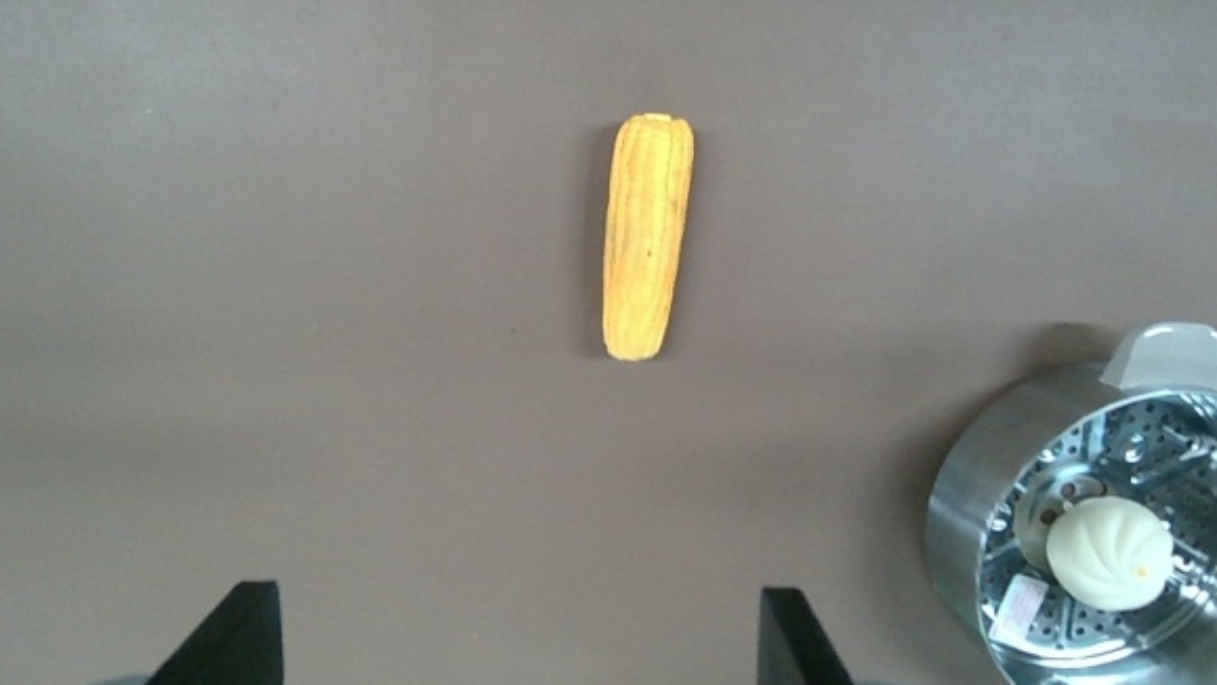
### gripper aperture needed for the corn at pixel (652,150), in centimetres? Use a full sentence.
The real-world width of the corn at pixel (652,150) is close to 4.8 centimetres.

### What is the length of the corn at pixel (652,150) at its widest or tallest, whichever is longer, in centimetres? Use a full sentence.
The length of the corn at pixel (652,150) is about 15.6 centimetres.

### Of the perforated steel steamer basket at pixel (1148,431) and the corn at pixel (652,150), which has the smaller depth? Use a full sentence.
In the depth comparison of the perforated steel steamer basket at pixel (1148,431) and the corn at pixel (652,150), the closer one is the corn.

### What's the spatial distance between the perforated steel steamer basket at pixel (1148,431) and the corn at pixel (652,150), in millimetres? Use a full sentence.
A string stretched from the perforated steel steamer basket at pixel (1148,431) to the corn at pixel (652,150) would measure 414 millimetres.

